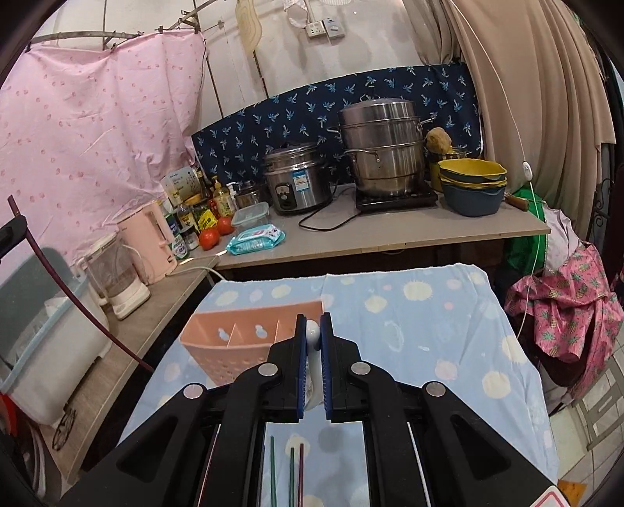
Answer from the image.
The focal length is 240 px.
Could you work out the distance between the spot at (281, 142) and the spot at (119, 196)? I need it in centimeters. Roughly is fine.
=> 78 centimetres
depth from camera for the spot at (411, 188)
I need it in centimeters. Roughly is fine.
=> 74 centimetres
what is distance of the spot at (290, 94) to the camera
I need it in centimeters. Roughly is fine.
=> 91 centimetres
